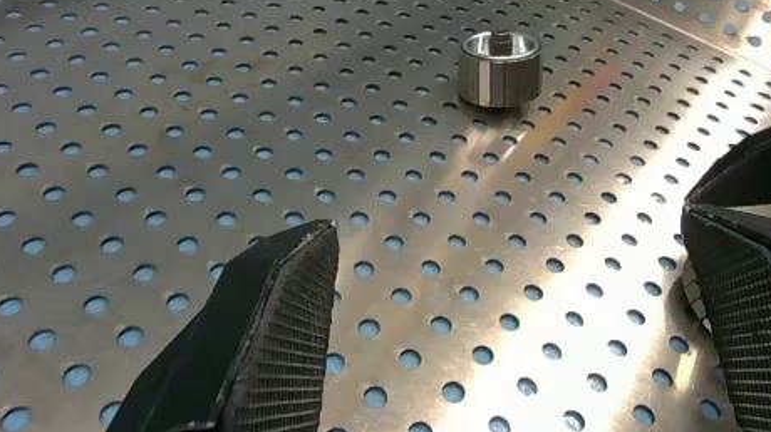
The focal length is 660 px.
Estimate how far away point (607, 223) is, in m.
0.235
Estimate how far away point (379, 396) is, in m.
0.172
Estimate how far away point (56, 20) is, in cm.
27.0
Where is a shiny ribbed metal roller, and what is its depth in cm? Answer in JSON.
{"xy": [501, 59], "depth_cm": 25.9}
